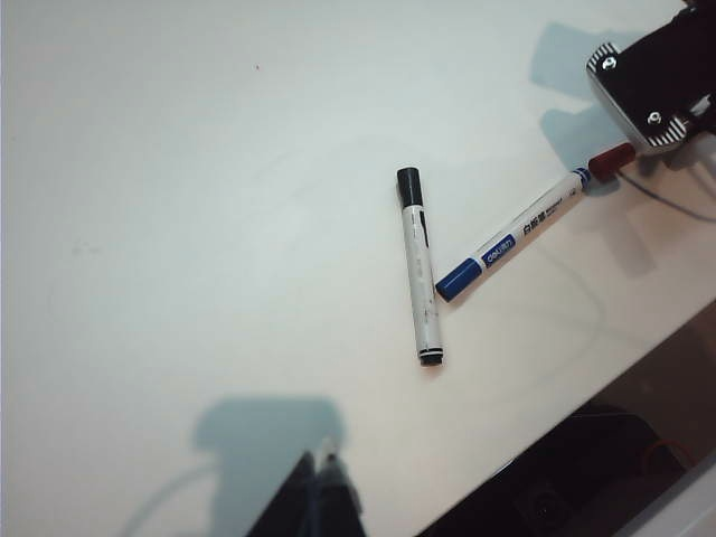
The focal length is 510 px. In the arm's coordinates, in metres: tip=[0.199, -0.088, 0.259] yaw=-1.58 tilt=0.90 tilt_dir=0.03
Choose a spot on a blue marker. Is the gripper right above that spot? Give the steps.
Blue marker: at (509, 237)
Going straight down, the gripper lands at: (367, 480)
Gap right in the picture ≈ 0.098 m
Gap up in the picture ≈ 0.160 m
Picture right, in the arm's axes = (cos(yaw), sin(yaw)) = (cos(-1.58), sin(-1.58)) = (-0.009, -1.000)
Picture up, in the arm's axes = (-sin(yaw), cos(yaw)) = (1.000, -0.009)
Move = gap right × picture right + gap up × picture up = 0.098 × (-0.009, -1.000) + 0.160 × (1.000, -0.009) = (0.159, -0.099) m
Target = tip + move = (0.199, -0.088) + (0.159, -0.099) = (0.358, -0.187) m
Distance to move = √(0.159² + (-0.099)²) = 0.187 m
Lined up (within 0.02 m)? 0.187 ≥ 0.02, so no
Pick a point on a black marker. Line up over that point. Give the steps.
Black marker: at (420, 270)
Going straight down, the gripper lands at: (367, 480)
Gap right in the picture ≈ 0.034 m
Gap up in the picture ≈ 0.135 m
Picture right, in the arm's axes = (cos(yaw), sin(yaw)) = (cos(-1.58), sin(-1.58)) = (-0.009, -1.000)
Picture up, in the arm's axes = (-sin(yaw), cos(yaw)) = (1.000, -0.009)
Move = gap right × picture right + gap up × picture up = 0.034 × (-0.009, -1.000) + 0.135 × (1.000, -0.009) = (0.135, -0.035) m
Target = tip + move = (0.199, -0.088) + (0.135, -0.035) = (0.334, -0.123) m
Distance to move = √(0.135² + (-0.035)²) = 0.139 m
Lined up already (within 0.02 m)? 0.139 ≥ 0.02, so no
